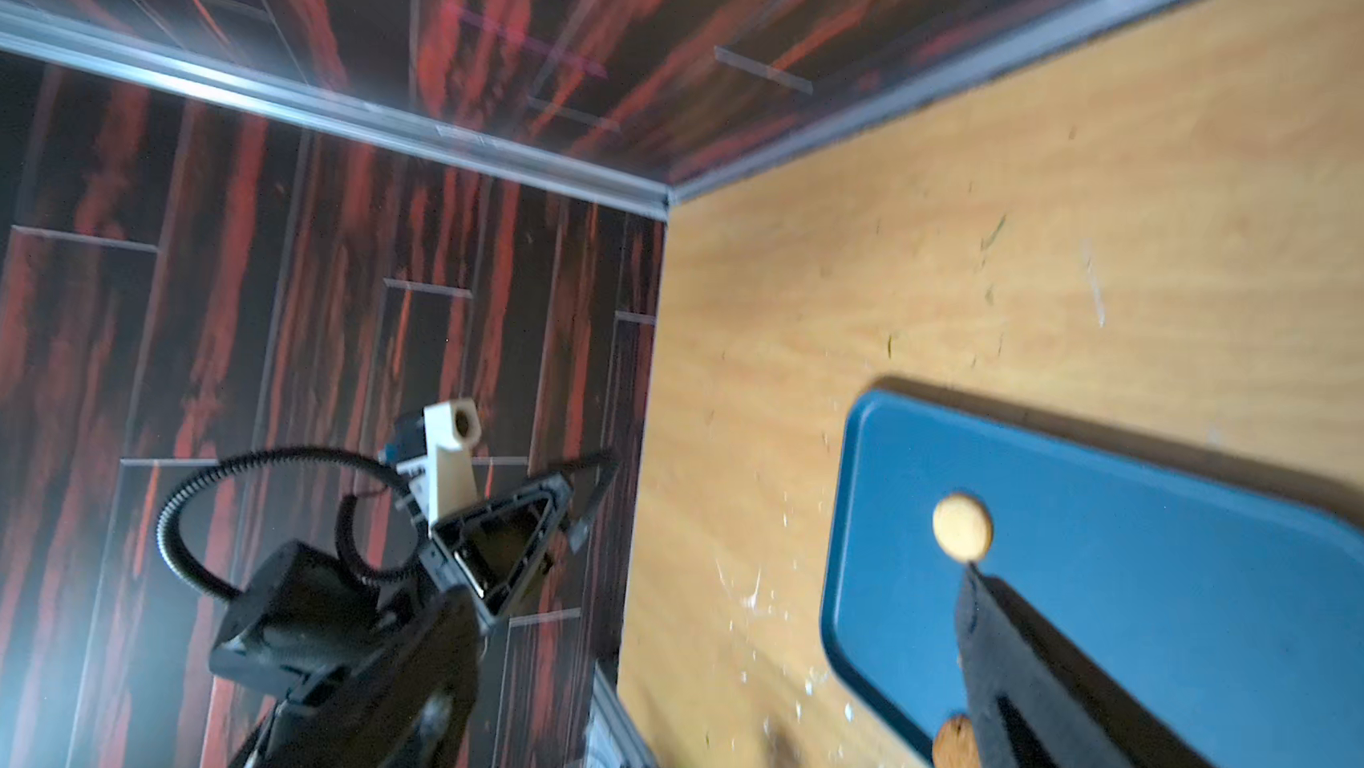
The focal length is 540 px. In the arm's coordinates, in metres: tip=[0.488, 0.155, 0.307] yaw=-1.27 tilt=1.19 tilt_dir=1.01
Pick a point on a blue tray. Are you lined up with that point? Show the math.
Blue tray: pixel (1256, 620)
Going straight down, the gripper lands at: (1272, 548)
Offset right in the image ≈ -0.012 m
Offset up in the image ≈ -0.030 m
Image right, in the arm's axes = (cos(yaw), sin(yaw)) = (cos(-1.27), sin(-1.27)) = (0.296, -0.955)
Image up, in the arm's axes = (-sin(yaw), cos(yaw)) = (0.955, 0.296)
Move = offset right * image right + offset up * image up = -0.012 * (0.296, -0.955) + (-0.030) * (0.955, 0.296) = (-0.032, 0.003) m
Goal = tip + move = (0.488, 0.155) + (-0.032, 0.003) = (0.456, 0.158) m
Distance to move = sqrt((-0.032)^2 + 0.003^2) = 0.032 m
Lined up (within 0.02 m)? 0.032 >= 0.02, so no
